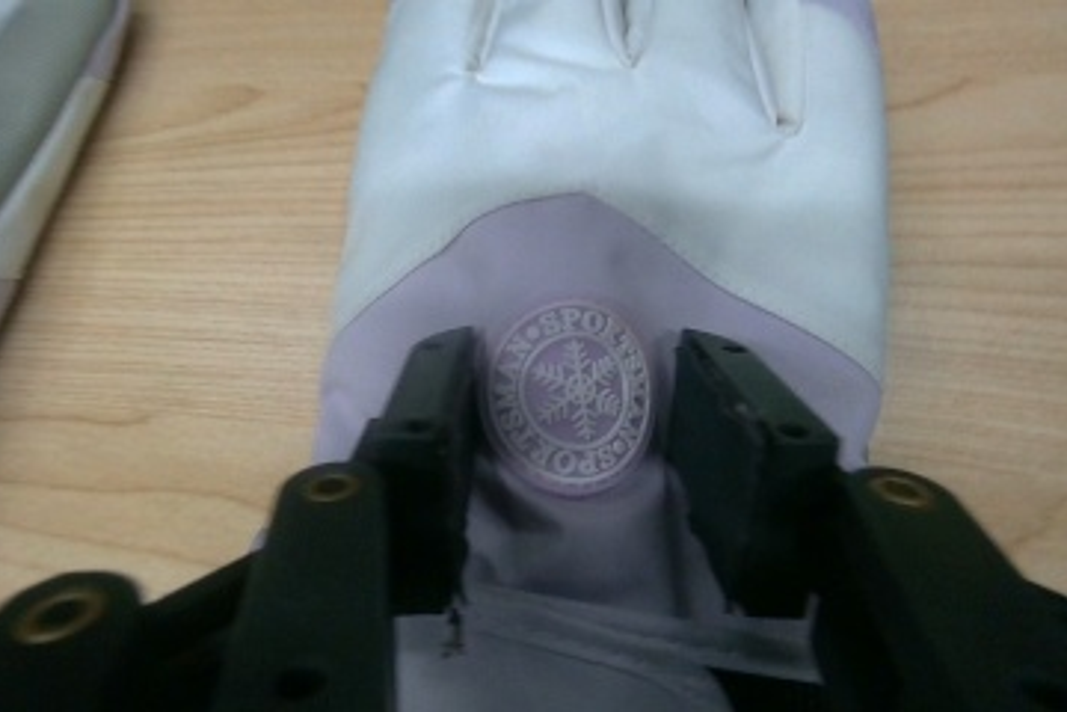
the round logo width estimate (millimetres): 25
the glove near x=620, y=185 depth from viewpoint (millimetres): 122
